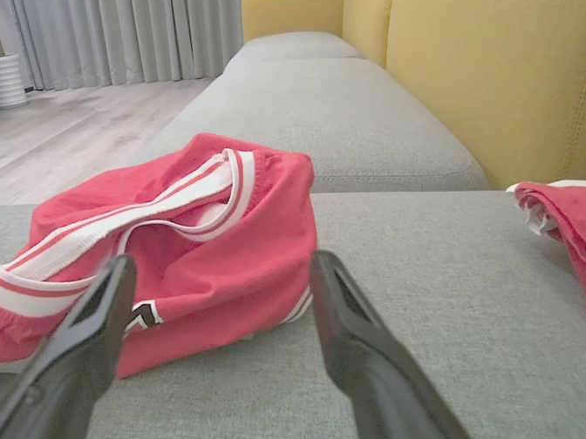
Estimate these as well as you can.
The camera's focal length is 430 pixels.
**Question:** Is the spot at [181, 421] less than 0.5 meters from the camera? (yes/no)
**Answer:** yes

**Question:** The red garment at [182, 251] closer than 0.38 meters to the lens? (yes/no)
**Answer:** yes

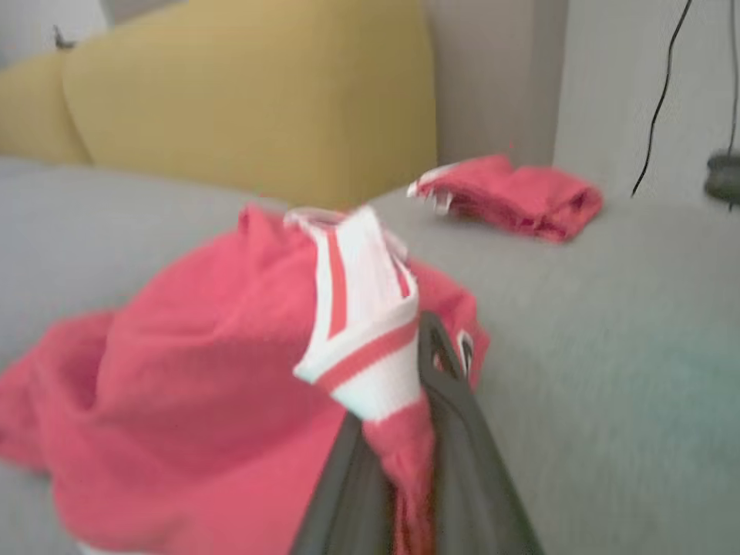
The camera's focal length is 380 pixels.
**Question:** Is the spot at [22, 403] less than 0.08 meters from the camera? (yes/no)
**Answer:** no

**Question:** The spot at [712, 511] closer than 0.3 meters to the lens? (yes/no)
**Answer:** yes

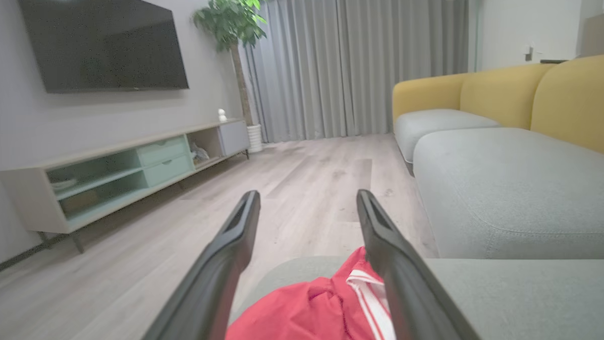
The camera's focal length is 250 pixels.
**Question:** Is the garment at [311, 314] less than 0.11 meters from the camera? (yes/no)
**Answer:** no

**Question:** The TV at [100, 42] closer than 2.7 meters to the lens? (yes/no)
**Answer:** yes

